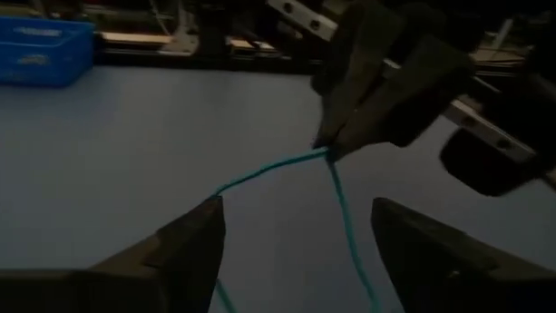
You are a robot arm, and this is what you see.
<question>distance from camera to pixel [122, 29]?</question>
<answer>2984 mm</answer>
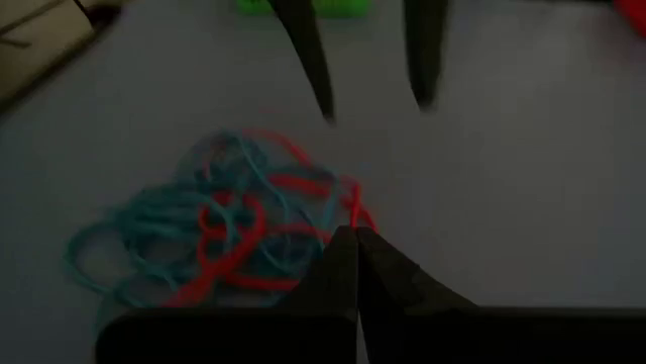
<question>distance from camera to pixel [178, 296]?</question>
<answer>124 mm</answer>
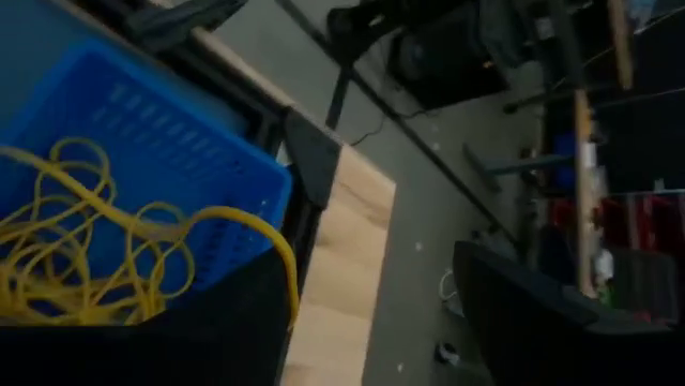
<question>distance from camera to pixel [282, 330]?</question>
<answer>94 mm</answer>
